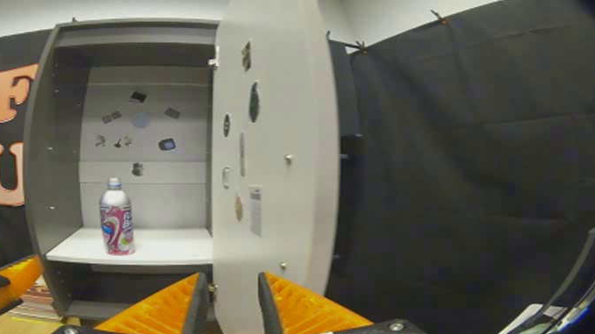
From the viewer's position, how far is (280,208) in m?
0.200

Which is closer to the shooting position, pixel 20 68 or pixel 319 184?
pixel 319 184

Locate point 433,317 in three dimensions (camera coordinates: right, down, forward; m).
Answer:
(0.636, 0.707, 0.937)

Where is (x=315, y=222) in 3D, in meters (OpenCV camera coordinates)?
(0.011, 0.035, 0.156)

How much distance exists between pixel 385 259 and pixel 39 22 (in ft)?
7.366

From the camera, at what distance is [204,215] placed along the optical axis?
2.648 ft

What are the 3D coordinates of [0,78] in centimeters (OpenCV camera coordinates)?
(-122.5, -46.1, 61.2)

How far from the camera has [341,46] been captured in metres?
1.376

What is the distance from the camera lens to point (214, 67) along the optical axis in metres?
0.507

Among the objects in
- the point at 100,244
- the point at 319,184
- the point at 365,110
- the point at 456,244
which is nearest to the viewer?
the point at 319,184

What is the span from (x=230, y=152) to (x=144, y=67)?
62.3 cm

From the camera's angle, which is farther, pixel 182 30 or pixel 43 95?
pixel 182 30

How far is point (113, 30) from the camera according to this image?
48.1 centimetres

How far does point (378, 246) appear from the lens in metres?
1.236

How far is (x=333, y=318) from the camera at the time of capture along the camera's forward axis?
91 mm

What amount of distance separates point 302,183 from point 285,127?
0.169 ft

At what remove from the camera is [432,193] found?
41.51 inches

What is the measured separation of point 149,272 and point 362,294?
1.019 meters

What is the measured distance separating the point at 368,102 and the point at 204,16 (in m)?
1.037

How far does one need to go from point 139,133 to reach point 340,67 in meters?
1.045

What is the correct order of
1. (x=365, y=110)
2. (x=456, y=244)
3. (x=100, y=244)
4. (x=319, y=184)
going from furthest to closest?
(x=365, y=110)
(x=456, y=244)
(x=100, y=244)
(x=319, y=184)

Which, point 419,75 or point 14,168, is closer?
point 14,168

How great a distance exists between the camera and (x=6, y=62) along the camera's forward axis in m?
0.622
